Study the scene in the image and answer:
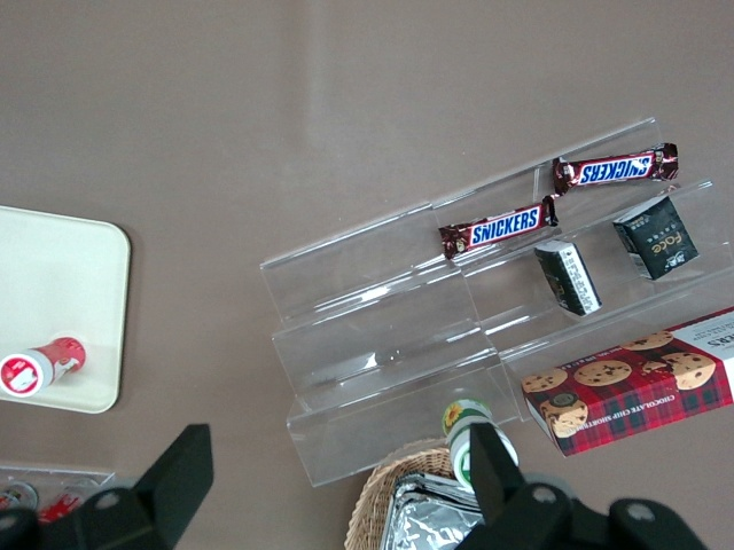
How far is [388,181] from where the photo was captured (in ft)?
1.847

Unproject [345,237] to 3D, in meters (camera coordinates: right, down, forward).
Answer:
(-0.035, -0.042, 0.568)

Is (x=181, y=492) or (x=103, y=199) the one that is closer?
(x=181, y=492)

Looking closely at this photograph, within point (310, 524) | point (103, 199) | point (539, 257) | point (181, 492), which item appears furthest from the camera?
point (310, 524)

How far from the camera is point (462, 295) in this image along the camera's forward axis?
1.620ft

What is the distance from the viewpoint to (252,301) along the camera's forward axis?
1.912 ft

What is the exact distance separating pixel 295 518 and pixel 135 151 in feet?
1.702

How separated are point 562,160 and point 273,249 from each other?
363 mm

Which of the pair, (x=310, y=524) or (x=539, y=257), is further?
(x=310, y=524)

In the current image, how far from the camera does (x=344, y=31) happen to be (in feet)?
1.778

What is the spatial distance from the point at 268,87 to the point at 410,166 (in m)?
0.195

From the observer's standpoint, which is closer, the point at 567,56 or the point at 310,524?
the point at 567,56

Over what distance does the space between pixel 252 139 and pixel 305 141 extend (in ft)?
0.211

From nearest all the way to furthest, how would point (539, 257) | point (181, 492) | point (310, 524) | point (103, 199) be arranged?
1. point (181, 492)
2. point (539, 257)
3. point (103, 199)
4. point (310, 524)

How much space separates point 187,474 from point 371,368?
0.462 meters

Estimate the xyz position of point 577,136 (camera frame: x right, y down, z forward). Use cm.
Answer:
(24.7, -16.4, 55.6)

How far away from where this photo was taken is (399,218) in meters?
0.563

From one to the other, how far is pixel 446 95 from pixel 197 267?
375 mm

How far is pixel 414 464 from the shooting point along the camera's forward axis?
22.64 inches

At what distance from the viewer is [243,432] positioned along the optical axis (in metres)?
0.605

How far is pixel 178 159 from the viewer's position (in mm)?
562

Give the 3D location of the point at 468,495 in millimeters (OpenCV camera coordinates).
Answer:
(111, 263, 537)

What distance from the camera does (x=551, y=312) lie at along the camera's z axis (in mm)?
574
